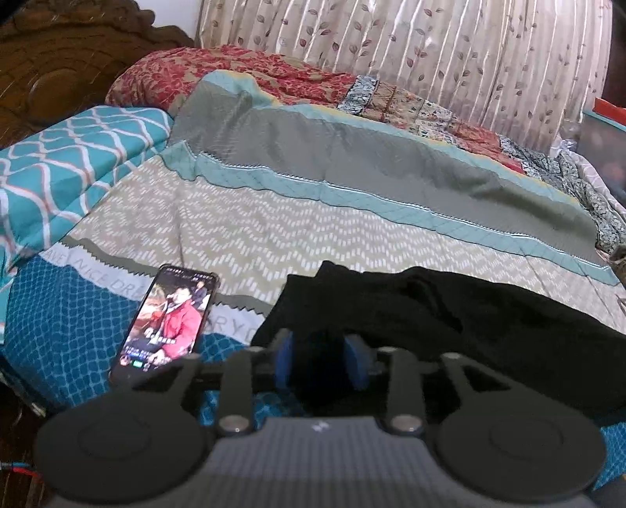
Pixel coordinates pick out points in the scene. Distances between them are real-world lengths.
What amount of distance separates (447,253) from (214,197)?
1.337 ft

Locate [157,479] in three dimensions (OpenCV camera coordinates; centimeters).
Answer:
(-3.0, 3.9, 3.8)

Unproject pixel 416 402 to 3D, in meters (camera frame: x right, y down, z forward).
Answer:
(0.024, 0.034, 0.067)

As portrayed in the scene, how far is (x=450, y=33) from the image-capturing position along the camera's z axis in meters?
0.893

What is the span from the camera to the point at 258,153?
0.607 meters

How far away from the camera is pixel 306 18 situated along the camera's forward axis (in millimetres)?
944

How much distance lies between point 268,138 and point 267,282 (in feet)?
1.467

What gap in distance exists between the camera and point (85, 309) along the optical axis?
24.5 centimetres

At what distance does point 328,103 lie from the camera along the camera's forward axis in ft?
2.783

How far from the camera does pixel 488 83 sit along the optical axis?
3.320 ft

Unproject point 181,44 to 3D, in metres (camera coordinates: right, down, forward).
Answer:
(-0.582, -0.951, 0.853)

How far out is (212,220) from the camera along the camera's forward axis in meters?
0.417

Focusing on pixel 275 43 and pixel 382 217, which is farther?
pixel 275 43

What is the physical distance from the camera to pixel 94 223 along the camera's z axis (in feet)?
1.170

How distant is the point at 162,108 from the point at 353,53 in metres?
0.891

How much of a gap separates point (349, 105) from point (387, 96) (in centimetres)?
17.4

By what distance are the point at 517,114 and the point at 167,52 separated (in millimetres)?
1547

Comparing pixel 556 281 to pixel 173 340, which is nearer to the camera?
pixel 173 340

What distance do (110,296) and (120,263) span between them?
0.199 feet

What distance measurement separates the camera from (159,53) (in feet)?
2.077

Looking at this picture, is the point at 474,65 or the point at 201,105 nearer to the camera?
the point at 201,105

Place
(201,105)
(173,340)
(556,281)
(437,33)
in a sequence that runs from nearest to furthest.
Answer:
(173,340), (556,281), (201,105), (437,33)

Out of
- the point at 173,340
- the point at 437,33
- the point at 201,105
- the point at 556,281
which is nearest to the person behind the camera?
the point at 173,340
